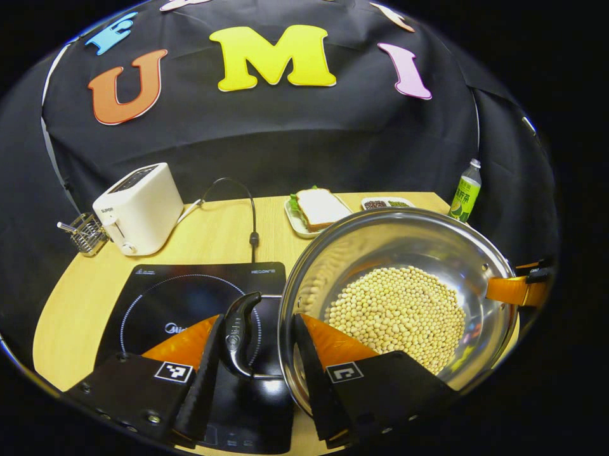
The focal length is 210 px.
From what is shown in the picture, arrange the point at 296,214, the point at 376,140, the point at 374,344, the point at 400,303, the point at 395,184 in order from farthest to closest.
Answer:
the point at 395,184
the point at 376,140
the point at 296,214
the point at 400,303
the point at 374,344

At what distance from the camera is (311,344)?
0.304 ft

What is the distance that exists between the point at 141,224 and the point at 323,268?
335mm

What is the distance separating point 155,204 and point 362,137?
23.12 inches

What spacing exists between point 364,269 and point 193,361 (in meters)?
0.190

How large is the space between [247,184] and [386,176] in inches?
18.44

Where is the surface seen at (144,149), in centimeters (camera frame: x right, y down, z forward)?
(-44.4, -26.7, 40.8)

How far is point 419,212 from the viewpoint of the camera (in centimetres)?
20.5

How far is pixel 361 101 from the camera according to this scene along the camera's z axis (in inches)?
18.56

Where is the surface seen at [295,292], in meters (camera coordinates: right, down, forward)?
(-0.005, 0.051, 0.135)

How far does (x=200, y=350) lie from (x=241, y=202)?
1.527ft

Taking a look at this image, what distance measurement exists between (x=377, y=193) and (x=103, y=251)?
0.776 meters

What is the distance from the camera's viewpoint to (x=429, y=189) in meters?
0.647

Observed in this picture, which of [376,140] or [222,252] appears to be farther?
[376,140]

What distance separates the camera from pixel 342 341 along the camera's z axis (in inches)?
3.84

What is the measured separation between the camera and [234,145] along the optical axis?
19.24 inches

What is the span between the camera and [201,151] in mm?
471

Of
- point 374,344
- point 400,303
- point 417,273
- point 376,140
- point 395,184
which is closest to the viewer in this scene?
point 374,344

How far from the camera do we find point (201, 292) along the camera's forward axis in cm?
22.3

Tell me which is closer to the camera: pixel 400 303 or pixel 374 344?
pixel 374 344

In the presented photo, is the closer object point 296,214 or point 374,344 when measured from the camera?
point 374,344

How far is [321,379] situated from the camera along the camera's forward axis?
63 millimetres

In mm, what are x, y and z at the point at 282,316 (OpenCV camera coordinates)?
(-12, 65, 119)
